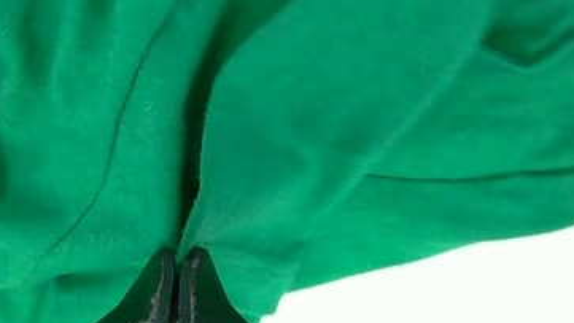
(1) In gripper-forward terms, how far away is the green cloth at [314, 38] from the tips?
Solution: 4.2 cm.
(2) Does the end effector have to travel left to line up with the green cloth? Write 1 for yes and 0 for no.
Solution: 0
